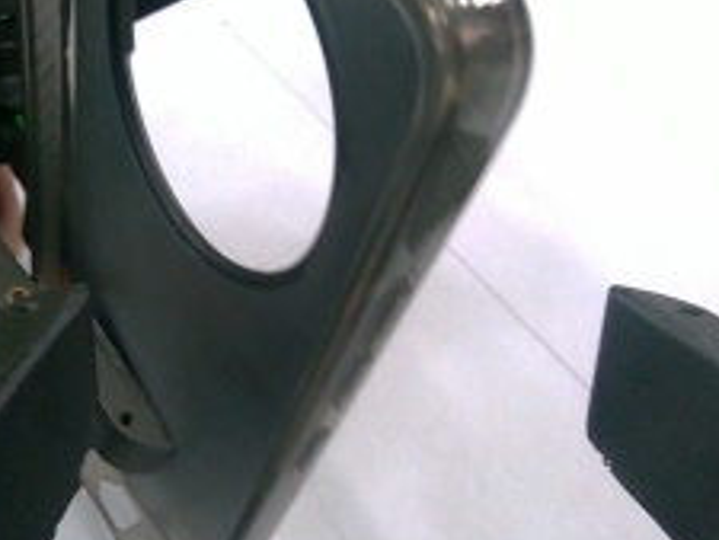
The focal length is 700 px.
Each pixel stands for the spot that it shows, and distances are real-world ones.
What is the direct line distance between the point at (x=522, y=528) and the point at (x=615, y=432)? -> Around 12.1 centimeters, point to point.
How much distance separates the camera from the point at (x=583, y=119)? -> Maybe 31.4 centimeters.
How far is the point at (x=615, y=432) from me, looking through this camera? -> Close to 9.9 centimeters.
